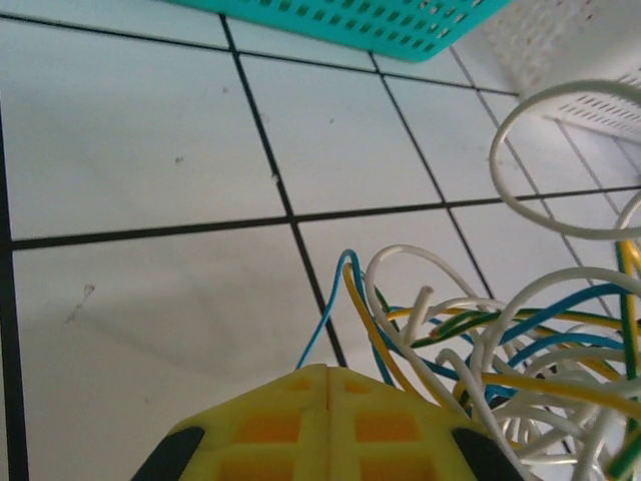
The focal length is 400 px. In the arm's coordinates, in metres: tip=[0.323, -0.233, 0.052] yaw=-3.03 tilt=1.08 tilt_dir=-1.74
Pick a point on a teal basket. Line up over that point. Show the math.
Teal basket: at (411, 30)
Where the gripper would land: (258, 413)
Gap right in the image ~ 0.068 m
Gap up in the image ~ 0.218 m
Image right, in the arm's axes = (cos(yaw), sin(yaw)) = (cos(-3.03), sin(-3.03)) = (-0.994, -0.111)
Image up, in the arm's axes = (-sin(yaw), cos(yaw)) = (0.111, -0.994)
Move = gap right * image right + gap up * image up = 0.068 * (-0.994, -0.111) + 0.218 * (0.111, -0.994) = (-0.043, -0.224) m
New position = tip + move = (0.323, -0.233) + (-0.043, -0.224) = (0.280, -0.457) m
Distance to move = sqrt((-0.043)**2 + (-0.224)**2) = 0.228 m
Already lined up (within 0.02 m)? 0.228 >= 0.02, so no
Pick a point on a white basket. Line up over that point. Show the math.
White basket: at (551, 42)
Where the gripper would land: (258, 413)
Gap right in the image ~ 0.191 m
Gap up in the image ~ 0.265 m
Image right, in the arm's axes = (cos(yaw), sin(yaw)) = (cos(-3.03), sin(-3.03)) = (-0.994, -0.111)
Image up, in the arm's axes = (-sin(yaw), cos(yaw)) = (0.111, -0.994)
Move = gap right * image right + gap up * image up = 0.191 * (-0.994, -0.111) + 0.265 * (0.111, -0.994) = (-0.160, -0.285) m
New position = tip + move = (0.323, -0.233) + (-0.160, -0.285) = (0.163, -0.518) m
Distance to move = sqrt((-0.160)**2 + (-0.285)**2) = 0.327 m
Already lined up (within 0.02 m)? 0.327 >= 0.02, so no
